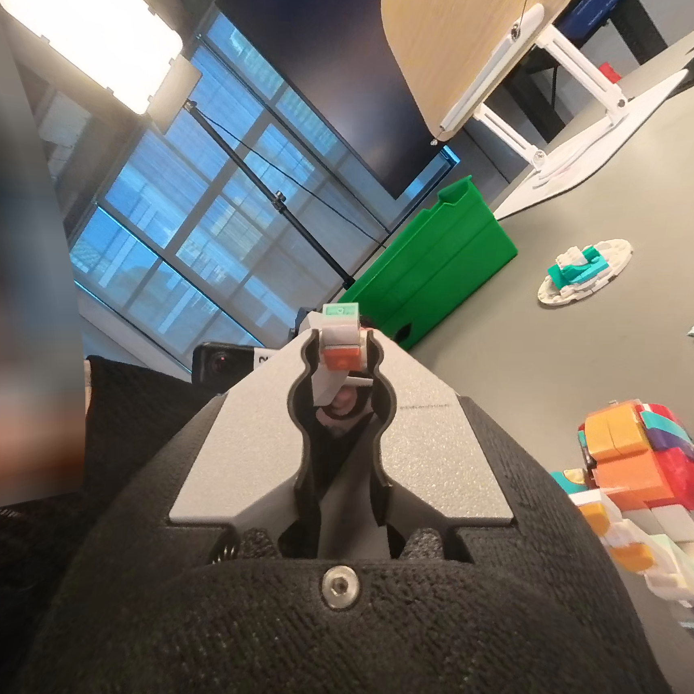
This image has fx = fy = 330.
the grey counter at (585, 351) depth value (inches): 7.7
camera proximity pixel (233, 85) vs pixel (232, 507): pixel (232, 507)
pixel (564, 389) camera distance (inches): 7.3
